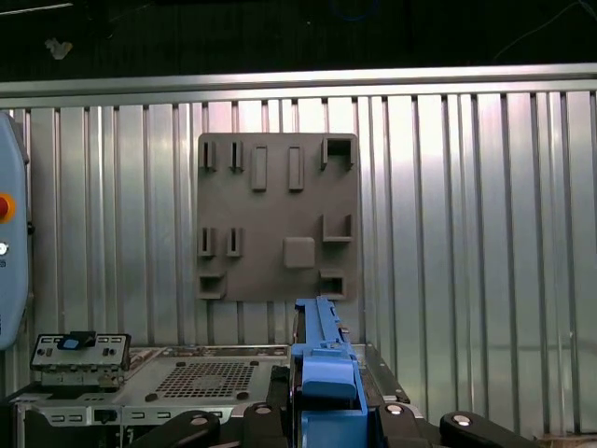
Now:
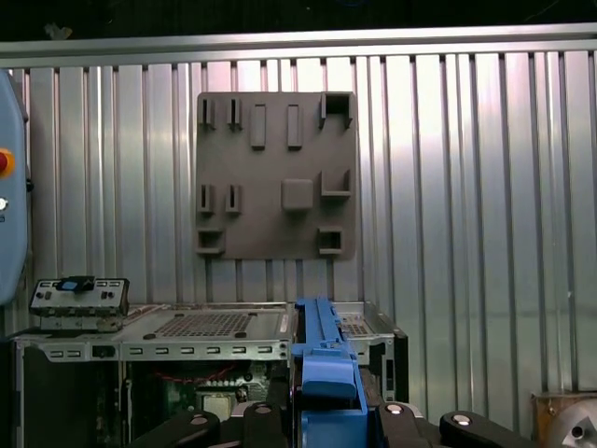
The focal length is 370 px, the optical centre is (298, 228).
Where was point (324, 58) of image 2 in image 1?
[325, 98]
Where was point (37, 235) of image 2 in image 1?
[38, 276]
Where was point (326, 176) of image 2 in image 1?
[327, 221]
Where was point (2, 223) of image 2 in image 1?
[3, 268]
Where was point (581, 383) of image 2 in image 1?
[583, 424]
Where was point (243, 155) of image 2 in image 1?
[245, 197]
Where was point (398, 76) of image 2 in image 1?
[400, 115]
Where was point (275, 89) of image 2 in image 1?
[276, 128]
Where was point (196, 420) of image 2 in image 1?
on the gripper
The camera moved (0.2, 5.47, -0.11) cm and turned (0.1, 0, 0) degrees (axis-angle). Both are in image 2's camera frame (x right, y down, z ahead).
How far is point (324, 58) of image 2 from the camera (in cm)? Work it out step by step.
Same point in image 1: (325, 98)
Lens distortion: small
Corrected for the turn = (325, 98) rotated by (-0.1, 0, 0) degrees = (325, 99)
Disparity in y = 99 - 58 = 41 px
Pixels from centre = 99 - 228 = -129 px
Depth = (focal length * move down - pixels from centre * move ahead) / disparity = (370 * 5.47 - (-129) * (-0.11)) / 41 = (2023.9 - 14.19) / 41 = 2009.71 / 41 = 49.0 cm
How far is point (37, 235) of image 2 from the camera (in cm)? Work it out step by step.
Same point in image 1: (38, 276)
Lens distortion: small
Corrected for the turn = (38, 276) rotated by (-0.1, 0, 0) degrees = (38, 277)
Disparity in y = 277 - 235 = 42 px
Pixels from centre = 277 - 228 = 49 px
Depth = (focal length * move down - pixels from centre * move ahead) / disparity = (370 * 5.47 - 49 * (-0.11)) / 42 = (2023.9 - (-5.39)) / 42 = 2029.29 / 42 = 48.3 cm
